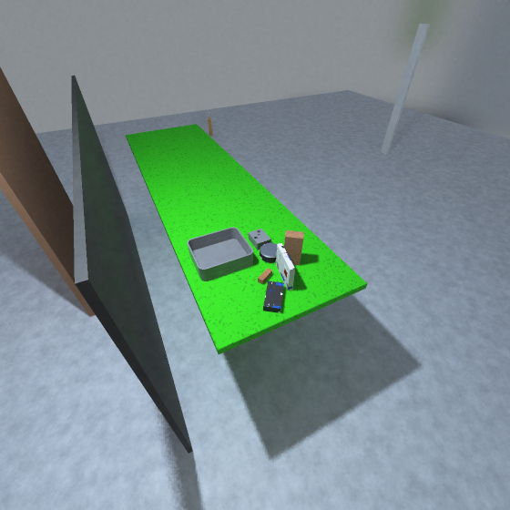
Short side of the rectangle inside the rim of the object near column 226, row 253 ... 17.2 cm
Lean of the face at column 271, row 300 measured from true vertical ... 90 deg
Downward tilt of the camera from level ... 42 deg
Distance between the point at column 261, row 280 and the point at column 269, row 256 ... 11.1 cm
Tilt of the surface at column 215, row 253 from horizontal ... 0 deg
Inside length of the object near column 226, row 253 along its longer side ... 19.7 cm
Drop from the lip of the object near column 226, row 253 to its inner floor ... 5.6 cm
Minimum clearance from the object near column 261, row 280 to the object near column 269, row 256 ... 4.4 cm
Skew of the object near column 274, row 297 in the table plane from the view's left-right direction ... 80 deg
